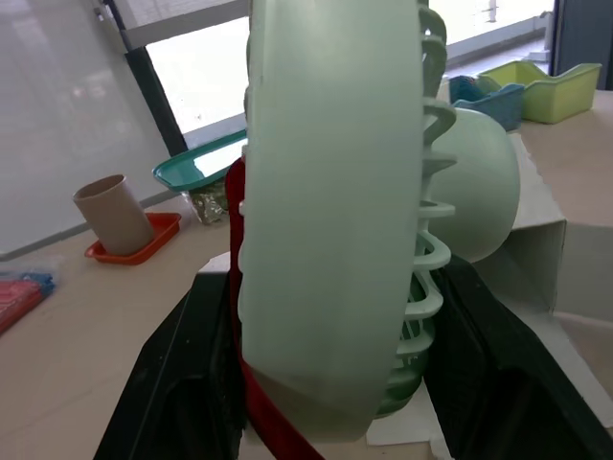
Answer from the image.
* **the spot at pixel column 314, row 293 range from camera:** 5.8 cm.
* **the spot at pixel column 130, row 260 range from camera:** 51.9 cm.
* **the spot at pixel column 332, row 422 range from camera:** 6.7 cm.
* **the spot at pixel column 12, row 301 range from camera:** 46.1 cm.
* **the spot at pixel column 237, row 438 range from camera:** 6.6 cm.
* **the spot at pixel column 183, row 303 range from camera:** 6.9 cm.
